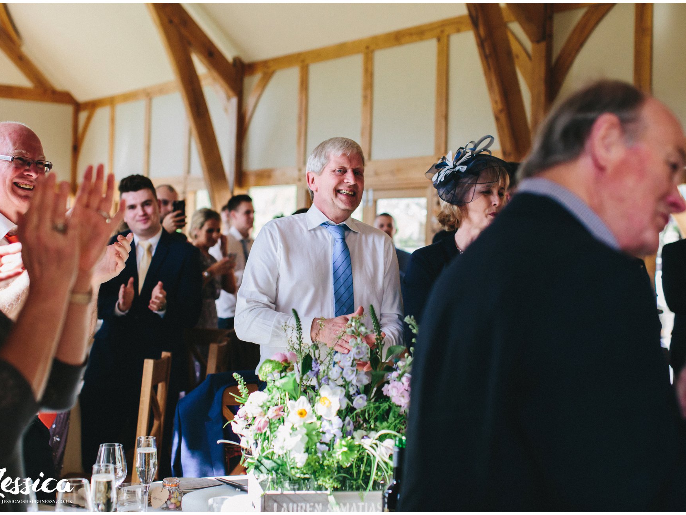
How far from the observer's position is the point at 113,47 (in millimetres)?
10447

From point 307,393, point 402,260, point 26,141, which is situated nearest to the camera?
point 307,393

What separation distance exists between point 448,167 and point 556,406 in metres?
1.59

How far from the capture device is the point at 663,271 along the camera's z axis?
340 centimetres

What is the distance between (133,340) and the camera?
3.56 m

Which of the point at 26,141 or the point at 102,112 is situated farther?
the point at 102,112

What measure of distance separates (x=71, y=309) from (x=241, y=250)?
4.37m

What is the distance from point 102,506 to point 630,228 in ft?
3.82

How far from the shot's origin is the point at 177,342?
365 centimetres

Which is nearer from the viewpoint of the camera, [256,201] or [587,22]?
[587,22]

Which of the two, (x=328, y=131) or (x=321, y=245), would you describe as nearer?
(x=321, y=245)

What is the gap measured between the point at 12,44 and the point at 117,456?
1183 centimetres

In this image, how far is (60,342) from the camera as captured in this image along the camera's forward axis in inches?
41.4

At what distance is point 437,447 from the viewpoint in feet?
3.05

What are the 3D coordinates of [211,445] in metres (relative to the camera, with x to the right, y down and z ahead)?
(-0.47, 0.67, 2.36)

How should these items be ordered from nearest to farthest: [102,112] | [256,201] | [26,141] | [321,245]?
[26,141] < [321,245] < [256,201] < [102,112]

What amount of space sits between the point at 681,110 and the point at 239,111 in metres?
6.06

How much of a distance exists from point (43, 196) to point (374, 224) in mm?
6419

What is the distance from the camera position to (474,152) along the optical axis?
2.39 m

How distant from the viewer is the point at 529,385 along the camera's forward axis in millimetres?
908

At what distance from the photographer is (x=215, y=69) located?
9419 mm

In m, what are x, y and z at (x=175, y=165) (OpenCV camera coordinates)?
(-2.74, -1.51, 10.86)

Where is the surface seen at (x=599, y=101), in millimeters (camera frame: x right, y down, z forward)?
(380, -231, 982)
